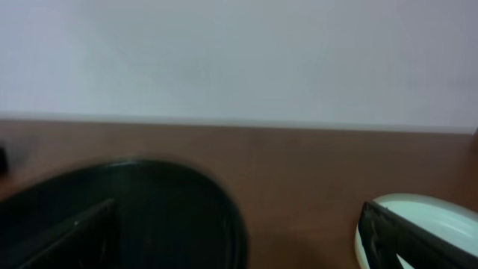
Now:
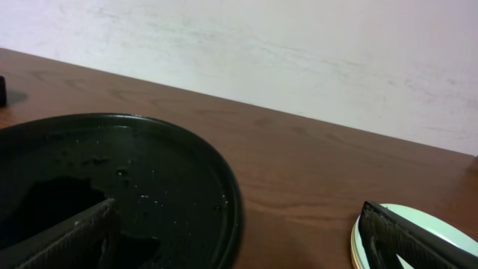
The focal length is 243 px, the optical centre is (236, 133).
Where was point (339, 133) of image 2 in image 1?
[333, 133]
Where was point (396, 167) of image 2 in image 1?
[395, 156]
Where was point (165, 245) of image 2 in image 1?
out of view
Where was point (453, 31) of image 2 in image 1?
[419, 16]
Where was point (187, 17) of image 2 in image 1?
[167, 52]
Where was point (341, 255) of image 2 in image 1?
[350, 258]
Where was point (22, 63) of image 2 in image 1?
[20, 123]
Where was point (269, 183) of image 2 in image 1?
[269, 197]
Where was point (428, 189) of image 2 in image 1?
[430, 173]
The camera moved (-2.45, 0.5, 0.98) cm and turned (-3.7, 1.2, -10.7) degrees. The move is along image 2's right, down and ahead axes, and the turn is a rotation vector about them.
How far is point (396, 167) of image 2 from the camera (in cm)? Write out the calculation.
In image 1: (395, 156)
Lens distortion: small
Without the rotation = (395, 156) rotated by (3.7, -1.2, 10.7) degrees = (381, 168)
Shift in x = 381 - 396 = -15 px
Pixels from centre = 381 - 236 = 145 px
Depth = (focal length · move right - pixels from centre · move ahead) / shift = (243 · (-2.45) - 145 · 0.98) / (-15) = (-595.35 - 142.1) / (-15) = -737.45 / (-15) = 49.2 cm
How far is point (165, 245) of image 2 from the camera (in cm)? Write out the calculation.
In image 1: out of view, so can't triangulate
Depth by eye ≈ 25.9 cm
